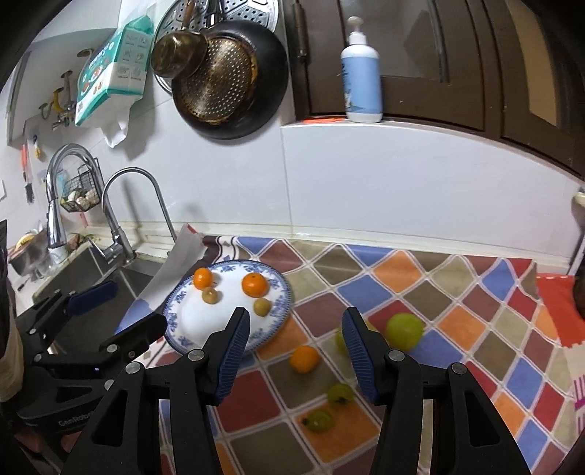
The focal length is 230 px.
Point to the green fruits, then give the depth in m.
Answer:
(404,330), 0.234 m

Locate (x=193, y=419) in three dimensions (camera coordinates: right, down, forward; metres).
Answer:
(-0.028, 0.047, 0.045)

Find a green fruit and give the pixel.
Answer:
(340, 338)

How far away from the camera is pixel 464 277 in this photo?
1.047ft

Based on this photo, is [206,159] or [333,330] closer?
[333,330]

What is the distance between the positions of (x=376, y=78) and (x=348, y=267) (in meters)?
0.321

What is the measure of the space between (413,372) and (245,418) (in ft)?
0.713

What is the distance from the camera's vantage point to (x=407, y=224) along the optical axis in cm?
35.6

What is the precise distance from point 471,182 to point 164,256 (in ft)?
2.220

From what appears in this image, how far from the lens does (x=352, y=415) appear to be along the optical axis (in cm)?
19.1

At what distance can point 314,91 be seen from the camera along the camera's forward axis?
0.332m

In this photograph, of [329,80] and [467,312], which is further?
[329,80]

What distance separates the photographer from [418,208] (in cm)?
33.4

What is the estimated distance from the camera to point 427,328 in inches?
10.64

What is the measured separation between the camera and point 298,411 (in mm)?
202

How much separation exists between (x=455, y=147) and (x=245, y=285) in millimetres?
400

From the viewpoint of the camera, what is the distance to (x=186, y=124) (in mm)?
358

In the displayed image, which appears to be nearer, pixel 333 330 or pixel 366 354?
pixel 366 354

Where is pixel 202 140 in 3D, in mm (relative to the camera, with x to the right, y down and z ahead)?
(-182, -215, 373)
